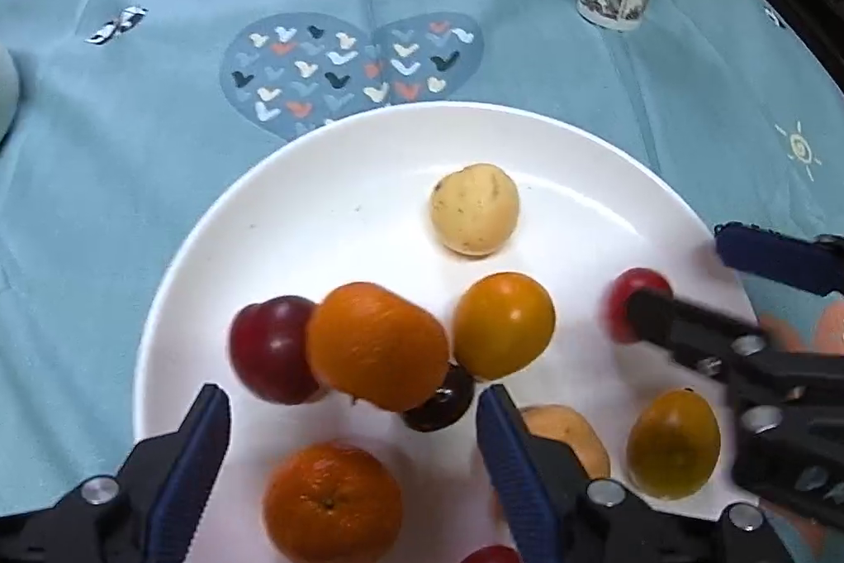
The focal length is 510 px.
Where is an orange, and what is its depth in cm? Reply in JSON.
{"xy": [378, 345], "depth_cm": 13.8}
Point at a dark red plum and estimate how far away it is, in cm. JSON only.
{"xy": [269, 348], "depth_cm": 16.7}
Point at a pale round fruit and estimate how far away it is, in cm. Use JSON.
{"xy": [473, 209], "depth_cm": 19.7}
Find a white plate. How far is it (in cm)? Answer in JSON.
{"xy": [352, 168], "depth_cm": 22.7}
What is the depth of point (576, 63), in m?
0.289
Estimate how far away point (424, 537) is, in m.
0.166
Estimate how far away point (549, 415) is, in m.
0.159
